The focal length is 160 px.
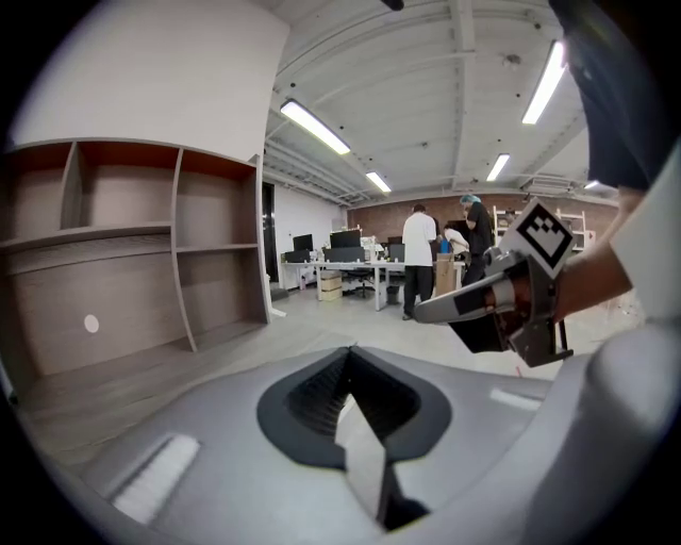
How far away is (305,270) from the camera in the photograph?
4.120 metres

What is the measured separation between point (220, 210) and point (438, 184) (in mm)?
4950

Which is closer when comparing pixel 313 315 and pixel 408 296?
pixel 408 296

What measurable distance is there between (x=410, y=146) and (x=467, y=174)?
1856mm

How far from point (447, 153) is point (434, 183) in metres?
1.412

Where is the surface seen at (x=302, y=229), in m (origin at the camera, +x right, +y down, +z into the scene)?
(-1.062, -1.109, 4.138)

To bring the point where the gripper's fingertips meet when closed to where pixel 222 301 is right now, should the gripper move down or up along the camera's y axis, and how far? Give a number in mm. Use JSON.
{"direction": "down", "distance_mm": 58}

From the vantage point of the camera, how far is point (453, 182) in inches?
127.74

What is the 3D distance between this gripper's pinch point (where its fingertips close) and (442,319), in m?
0.094

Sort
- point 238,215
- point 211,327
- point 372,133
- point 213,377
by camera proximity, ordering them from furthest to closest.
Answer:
1. point 372,133
2. point 238,215
3. point 211,327
4. point 213,377

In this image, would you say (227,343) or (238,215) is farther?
(238,215)

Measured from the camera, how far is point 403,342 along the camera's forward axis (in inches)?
59.73

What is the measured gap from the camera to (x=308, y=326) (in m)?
0.500

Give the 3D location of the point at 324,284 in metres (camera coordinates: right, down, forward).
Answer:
(-0.350, 0.268, 3.015)

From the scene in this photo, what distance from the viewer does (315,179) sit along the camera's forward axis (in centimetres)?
359.9

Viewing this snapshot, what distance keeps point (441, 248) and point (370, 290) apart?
204.5cm

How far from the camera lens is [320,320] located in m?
2.172

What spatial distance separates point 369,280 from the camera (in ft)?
12.004

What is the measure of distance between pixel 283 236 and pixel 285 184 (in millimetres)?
1307

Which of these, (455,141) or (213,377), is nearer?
(213,377)

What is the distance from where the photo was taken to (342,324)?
2044 mm

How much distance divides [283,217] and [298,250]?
1069 millimetres

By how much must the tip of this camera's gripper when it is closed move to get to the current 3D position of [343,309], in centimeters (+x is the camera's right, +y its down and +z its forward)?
(0.5, 58.5, 248.7)

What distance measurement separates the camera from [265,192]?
326.8 centimetres

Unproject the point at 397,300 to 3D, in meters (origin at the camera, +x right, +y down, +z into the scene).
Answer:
(0.972, 0.532, 2.714)

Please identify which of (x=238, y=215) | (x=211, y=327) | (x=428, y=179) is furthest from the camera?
(x=428, y=179)

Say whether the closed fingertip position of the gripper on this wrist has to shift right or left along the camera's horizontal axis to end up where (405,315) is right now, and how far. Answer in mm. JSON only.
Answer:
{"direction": "right", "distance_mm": 833}
